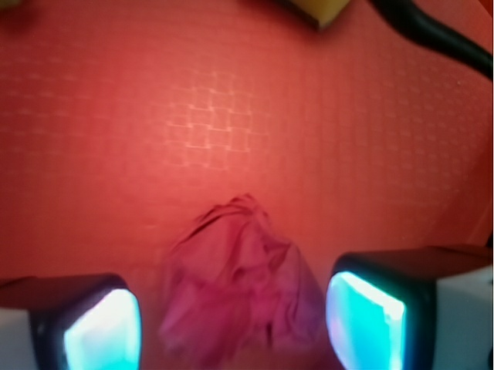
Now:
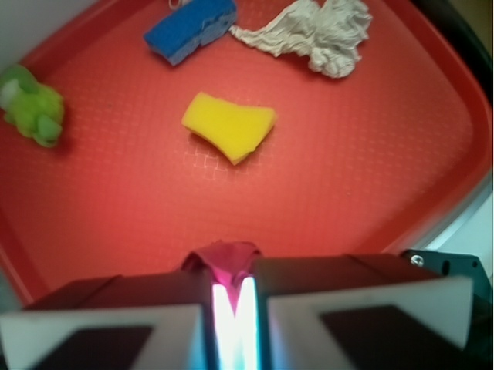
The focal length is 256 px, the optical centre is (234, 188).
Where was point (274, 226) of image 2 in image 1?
[383, 125]
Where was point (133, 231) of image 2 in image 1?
[150, 146]
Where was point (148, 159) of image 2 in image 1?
[170, 24]
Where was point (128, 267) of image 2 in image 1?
[143, 215]
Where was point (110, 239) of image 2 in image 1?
[105, 163]
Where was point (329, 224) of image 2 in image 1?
[449, 123]
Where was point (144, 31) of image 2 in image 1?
out of view
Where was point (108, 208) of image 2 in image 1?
[98, 107]
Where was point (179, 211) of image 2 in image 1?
[232, 106]
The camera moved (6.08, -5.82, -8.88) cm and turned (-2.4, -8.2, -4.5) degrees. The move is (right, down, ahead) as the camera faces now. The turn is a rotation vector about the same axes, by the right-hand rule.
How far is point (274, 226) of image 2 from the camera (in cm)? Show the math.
Match in image 1: (383, 125)
Lens distortion: small
With the camera's turn undone = (383, 125) rotated by (2.4, 8.2, 4.5) degrees = (445, 121)
Disparity in x = 445 - 274 = 171 px
Pixels from centre = 445 - 234 = 211 px
Depth = (focal length × move right - pixels from centre × move ahead) / disparity = (256 × 6.08 - 211 × (-8.88)) / 171 = (1556.48 - (-1873.68)) / 171 = 3430.16 / 171 = 20.1 cm
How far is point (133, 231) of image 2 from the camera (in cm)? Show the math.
Match in image 1: (150, 146)
Lens distortion: small
With the camera's turn undone = (150, 146) rotated by (2.4, 8.2, 4.5) degrees = (192, 132)
Disparity in y = 132 - 231 = -99 px
Pixels from centre = 132 - 188 = -56 px
Depth = (focal length × move down - pixels from centre × move ahead) / disparity = (256 × (-5.82) - (-56) × (-8.88)) / (-99) = (-1489.92 - 497.28) / (-99) = -1987.2 / (-99) = 20.1 cm
